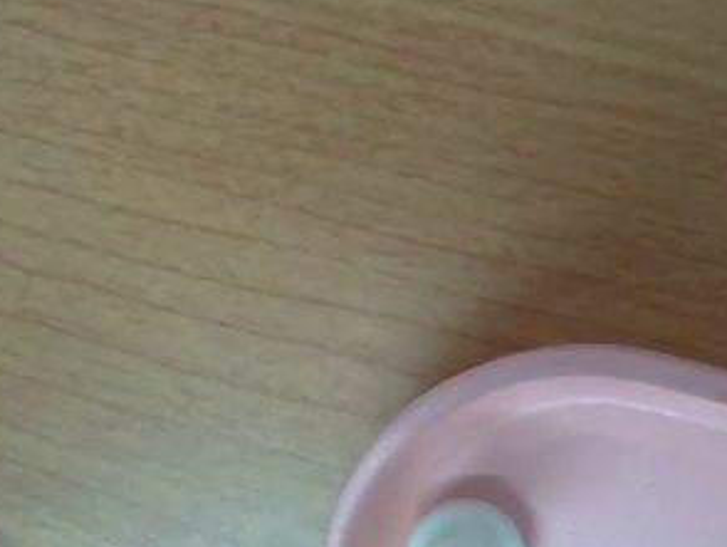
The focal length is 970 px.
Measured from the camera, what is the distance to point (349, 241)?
129 millimetres

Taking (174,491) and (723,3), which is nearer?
(723,3)

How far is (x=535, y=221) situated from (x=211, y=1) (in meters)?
0.05

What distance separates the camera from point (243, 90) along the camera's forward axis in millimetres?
130

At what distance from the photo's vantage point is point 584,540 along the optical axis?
12.4cm

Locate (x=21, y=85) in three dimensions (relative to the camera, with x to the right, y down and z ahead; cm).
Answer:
(-4.6, -2.6, 14.0)

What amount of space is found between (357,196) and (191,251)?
25 millimetres

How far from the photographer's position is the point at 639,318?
11.8 cm

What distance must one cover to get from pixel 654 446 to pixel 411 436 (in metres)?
0.03

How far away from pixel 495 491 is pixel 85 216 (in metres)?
0.07

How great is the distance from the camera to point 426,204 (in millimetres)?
125

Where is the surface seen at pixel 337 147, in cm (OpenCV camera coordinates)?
(-0.3, -1.6, 12.7)

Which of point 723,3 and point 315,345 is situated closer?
point 723,3

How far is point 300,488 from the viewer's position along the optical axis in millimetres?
139

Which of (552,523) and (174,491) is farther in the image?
(174,491)

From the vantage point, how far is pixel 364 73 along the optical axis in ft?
0.41

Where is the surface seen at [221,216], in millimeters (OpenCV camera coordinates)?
(-19, -8, 134)

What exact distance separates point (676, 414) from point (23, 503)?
0.10 metres

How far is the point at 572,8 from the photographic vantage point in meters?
0.11

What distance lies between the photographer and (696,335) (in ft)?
0.38
